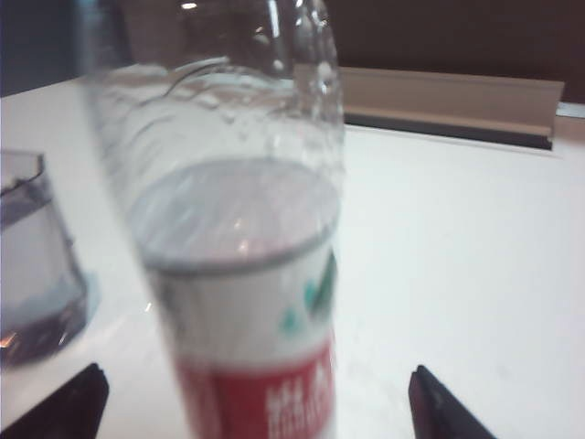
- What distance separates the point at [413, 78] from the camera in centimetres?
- 58.7 centimeters
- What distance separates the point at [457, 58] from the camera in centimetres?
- 56.5 centimeters
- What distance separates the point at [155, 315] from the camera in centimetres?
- 26.3 centimeters
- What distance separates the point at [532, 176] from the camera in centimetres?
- 41.5 centimeters
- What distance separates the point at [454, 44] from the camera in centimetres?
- 55.8 centimeters
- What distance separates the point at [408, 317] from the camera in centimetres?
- 25.3 centimeters
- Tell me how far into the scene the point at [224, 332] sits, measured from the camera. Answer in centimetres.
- 10.6 centimeters
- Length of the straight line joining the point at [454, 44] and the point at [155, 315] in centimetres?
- 51.2 centimeters
